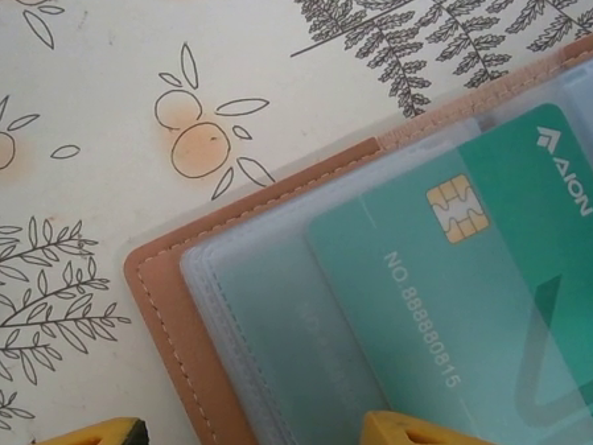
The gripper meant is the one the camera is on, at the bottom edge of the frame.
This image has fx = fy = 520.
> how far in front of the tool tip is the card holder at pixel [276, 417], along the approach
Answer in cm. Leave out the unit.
0.6
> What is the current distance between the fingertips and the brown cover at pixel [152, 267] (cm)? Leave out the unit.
3.9
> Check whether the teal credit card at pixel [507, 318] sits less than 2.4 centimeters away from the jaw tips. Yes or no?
no
